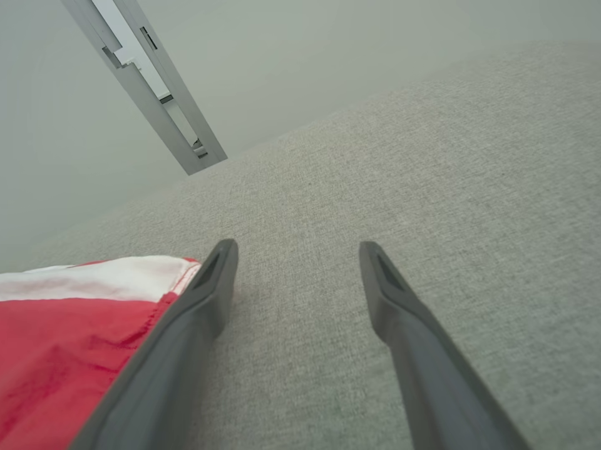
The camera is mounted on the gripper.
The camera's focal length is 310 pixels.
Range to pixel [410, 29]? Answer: 53.3cm
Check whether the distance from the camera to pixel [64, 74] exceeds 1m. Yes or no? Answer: No
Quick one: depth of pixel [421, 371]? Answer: 6.6cm
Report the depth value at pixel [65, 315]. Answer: 17.2cm
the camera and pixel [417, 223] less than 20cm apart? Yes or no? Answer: Yes
